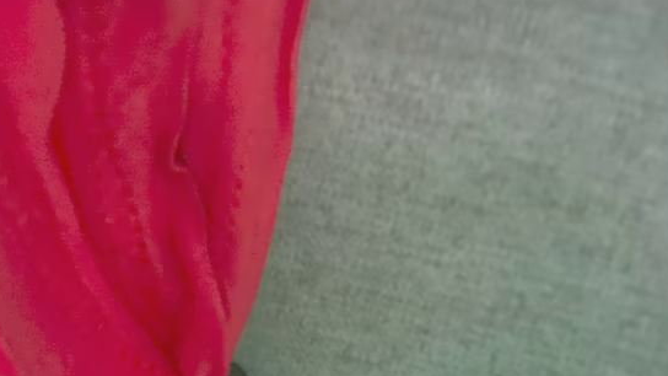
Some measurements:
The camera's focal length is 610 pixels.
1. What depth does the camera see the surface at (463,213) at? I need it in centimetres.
9 centimetres
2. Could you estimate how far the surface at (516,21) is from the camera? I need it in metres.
0.09 metres
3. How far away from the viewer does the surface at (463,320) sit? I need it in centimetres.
10 centimetres
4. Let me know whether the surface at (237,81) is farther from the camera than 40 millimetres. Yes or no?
yes
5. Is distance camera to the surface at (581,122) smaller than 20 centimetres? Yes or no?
yes
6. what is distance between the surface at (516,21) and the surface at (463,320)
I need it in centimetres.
4 centimetres
